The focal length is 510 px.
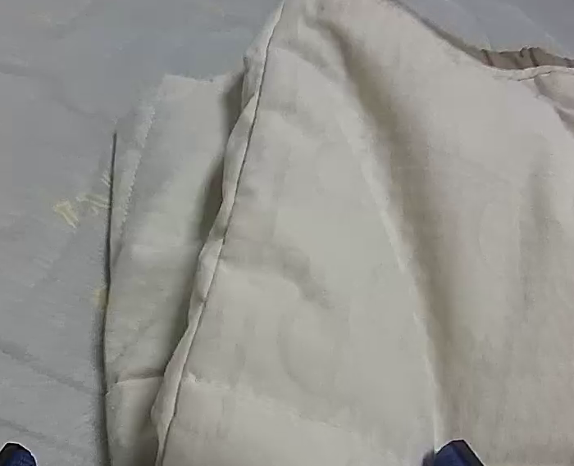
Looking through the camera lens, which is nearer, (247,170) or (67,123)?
(247,170)

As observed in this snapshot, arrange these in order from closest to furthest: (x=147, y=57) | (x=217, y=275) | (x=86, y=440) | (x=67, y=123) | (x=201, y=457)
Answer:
(x=201, y=457) → (x=217, y=275) → (x=86, y=440) → (x=67, y=123) → (x=147, y=57)

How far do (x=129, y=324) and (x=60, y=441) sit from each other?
49 millimetres

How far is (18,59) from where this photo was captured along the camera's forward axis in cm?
24.9

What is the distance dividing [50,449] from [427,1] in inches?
20.82

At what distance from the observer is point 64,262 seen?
0.586 feet

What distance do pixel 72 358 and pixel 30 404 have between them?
2.3cm

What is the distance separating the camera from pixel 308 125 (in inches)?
5.95

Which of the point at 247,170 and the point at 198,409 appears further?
the point at 247,170

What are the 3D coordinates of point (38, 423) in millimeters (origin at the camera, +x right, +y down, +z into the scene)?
(-83, 62, 146)

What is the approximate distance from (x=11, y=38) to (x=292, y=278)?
26.4 cm

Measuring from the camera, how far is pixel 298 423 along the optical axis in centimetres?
9.7

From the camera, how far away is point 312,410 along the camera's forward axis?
0.100m

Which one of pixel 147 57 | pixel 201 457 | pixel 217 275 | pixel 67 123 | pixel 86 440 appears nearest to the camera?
pixel 201 457

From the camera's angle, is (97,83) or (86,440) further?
(97,83)

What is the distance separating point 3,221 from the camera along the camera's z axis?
17.5cm

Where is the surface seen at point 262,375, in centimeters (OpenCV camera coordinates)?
(-0.5, 2.9, 10.1)

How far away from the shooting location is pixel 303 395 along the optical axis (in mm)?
102

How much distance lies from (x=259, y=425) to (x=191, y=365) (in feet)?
0.061

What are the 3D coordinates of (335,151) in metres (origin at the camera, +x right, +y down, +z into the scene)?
(0.015, -0.024, 0.150)

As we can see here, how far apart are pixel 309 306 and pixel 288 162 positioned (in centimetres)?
4.5

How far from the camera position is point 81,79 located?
0.246 meters

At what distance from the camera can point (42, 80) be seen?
23.9 cm
